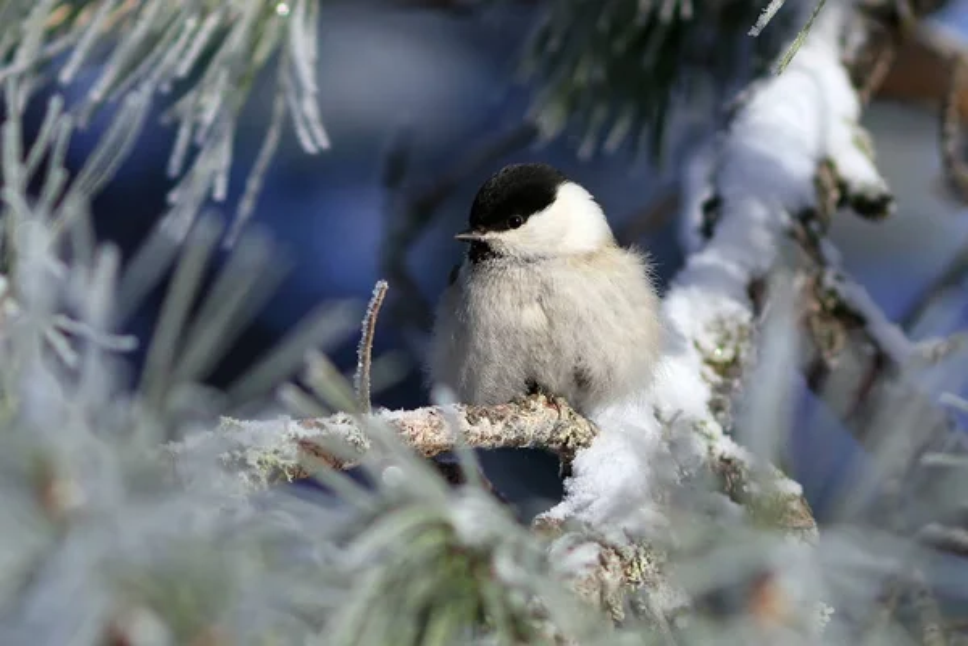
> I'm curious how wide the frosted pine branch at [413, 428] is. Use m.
0.015 metres
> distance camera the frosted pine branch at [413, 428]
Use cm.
48.1 centimetres
